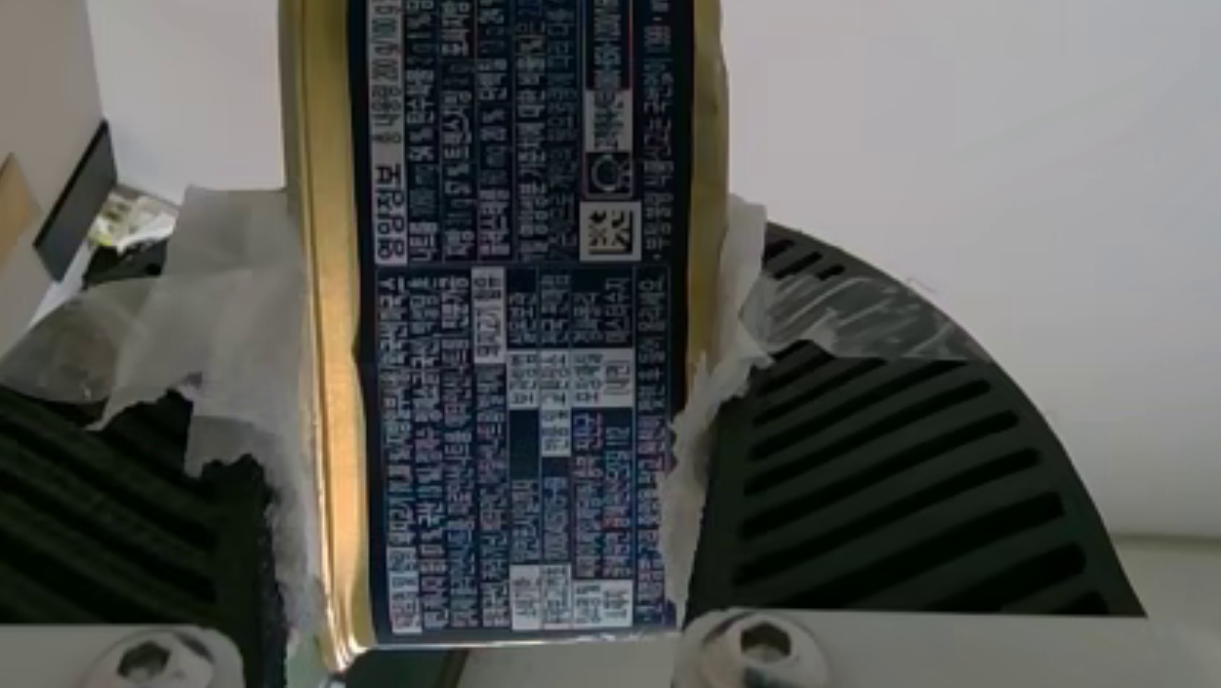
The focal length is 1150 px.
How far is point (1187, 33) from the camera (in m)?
0.70
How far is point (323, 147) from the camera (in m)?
0.11
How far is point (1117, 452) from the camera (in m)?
1.15
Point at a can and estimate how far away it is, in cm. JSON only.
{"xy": [505, 95], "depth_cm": 11.1}
